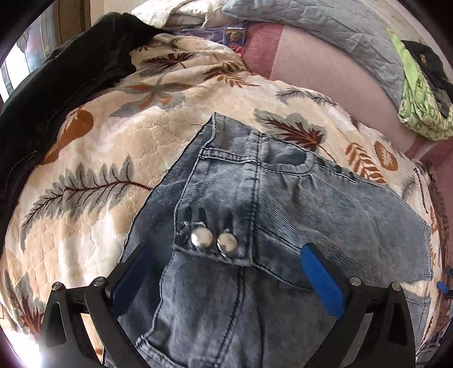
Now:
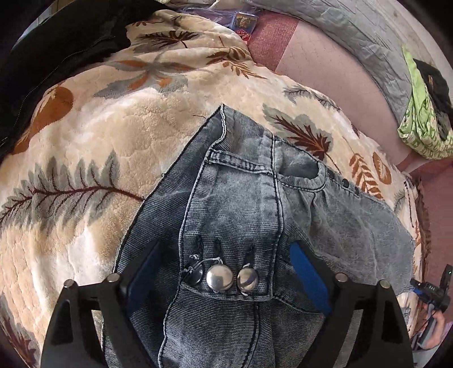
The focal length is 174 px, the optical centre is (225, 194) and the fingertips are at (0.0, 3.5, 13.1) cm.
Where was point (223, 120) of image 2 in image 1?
[213, 124]
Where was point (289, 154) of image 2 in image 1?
[276, 147]
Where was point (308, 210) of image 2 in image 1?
[288, 188]
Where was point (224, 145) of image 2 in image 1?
[214, 143]
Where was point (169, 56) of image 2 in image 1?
[169, 78]
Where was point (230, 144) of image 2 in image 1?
[220, 142]
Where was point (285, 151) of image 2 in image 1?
[273, 144]
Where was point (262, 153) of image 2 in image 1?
[248, 147]
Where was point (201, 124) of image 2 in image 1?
[197, 131]
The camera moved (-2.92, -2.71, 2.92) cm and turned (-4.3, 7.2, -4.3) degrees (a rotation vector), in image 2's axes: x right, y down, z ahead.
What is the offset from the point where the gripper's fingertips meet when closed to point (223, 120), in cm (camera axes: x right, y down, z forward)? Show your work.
Same point in image 1: (213, 124)
Lens distortion: small
Without the rotation = (213, 124) rotated by (4.3, -7.2, 4.3) degrees = (196, 106)
Disparity in x = 196 - 223 = -27 px
Pixels from centre = 196 - 225 = -29 px
Depth = (focal length × move right - pixels from centre × move ahead) / disparity = (174 × (-2.92) - (-29) × 2.92) / (-27) = (-508.08 - (-84.68)) / (-27) = -423.4 / (-27) = 15.7 cm
Right of the camera ≈ -0.2 cm
Down from the camera ≈ -7.1 cm
From the fingertips = (right, down, depth) - fingertips = (-0.2, -7.1, 15.7) - (0.0, 3.5, 13.1) = (-0.2, -10.6, 2.6) cm
Would the fingertips close on that exact spot? no
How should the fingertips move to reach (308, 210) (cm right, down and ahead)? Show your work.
Same point in image 1: (288, 188)
Lens distortion: too large to triangulate
Estimated depth ≈ 14.1 cm
Right of the camera ≈ 7.3 cm
Down from the camera ≈ 1.4 cm
From the fingertips = (right, down, depth) - fingertips = (7.3, 1.4, 14.1) - (0.0, 3.5, 13.1) = (7.3, -2.1, 1.0) cm
Would the fingertips close on that exact spot? no
